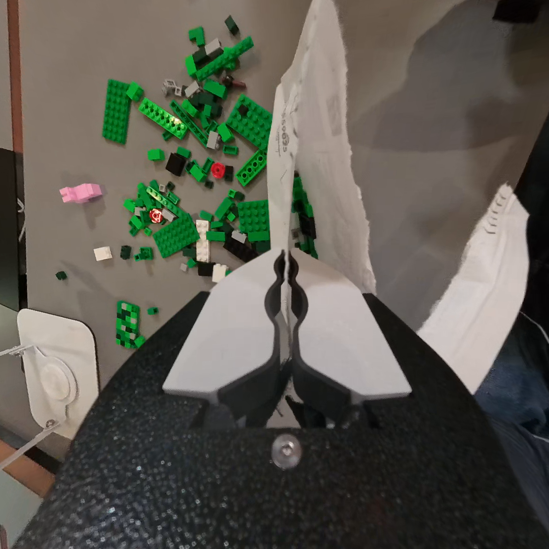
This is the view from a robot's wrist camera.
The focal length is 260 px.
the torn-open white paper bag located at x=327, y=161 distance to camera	9.0 cm
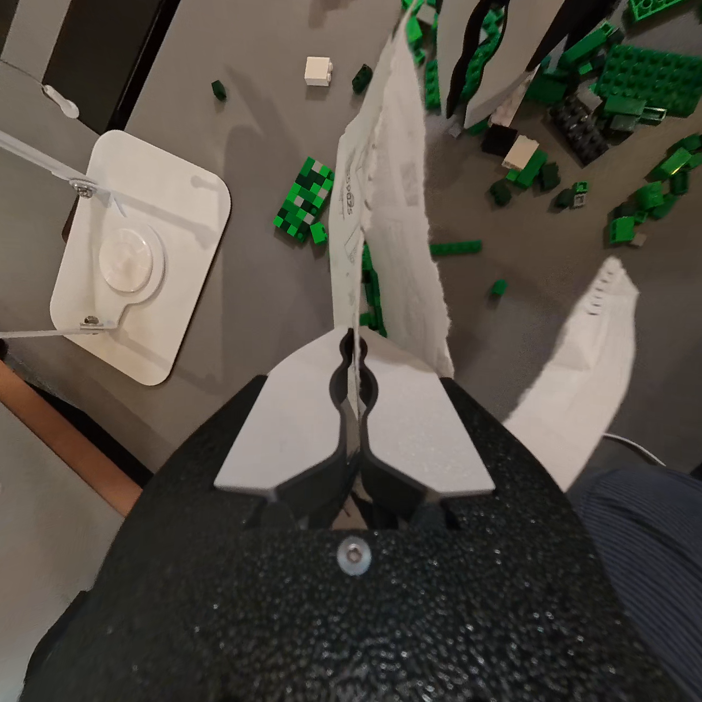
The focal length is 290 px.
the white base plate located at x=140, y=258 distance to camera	29.3 cm
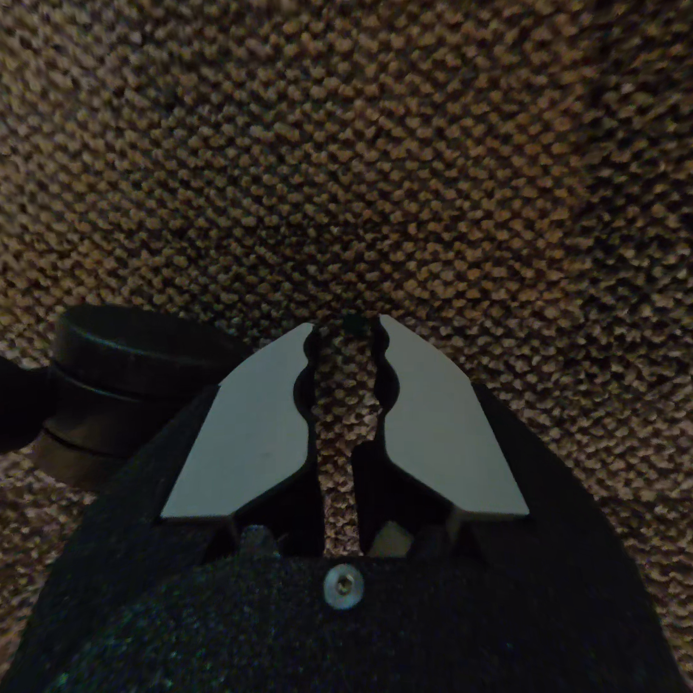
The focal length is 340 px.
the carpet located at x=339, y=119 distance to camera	13.5 cm
